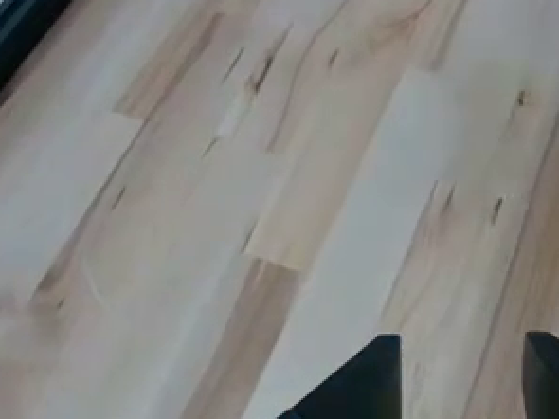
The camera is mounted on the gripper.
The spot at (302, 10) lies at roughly 415mm from the camera.
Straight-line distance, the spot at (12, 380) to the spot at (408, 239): 210mm.
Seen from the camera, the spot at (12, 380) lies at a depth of 331mm.
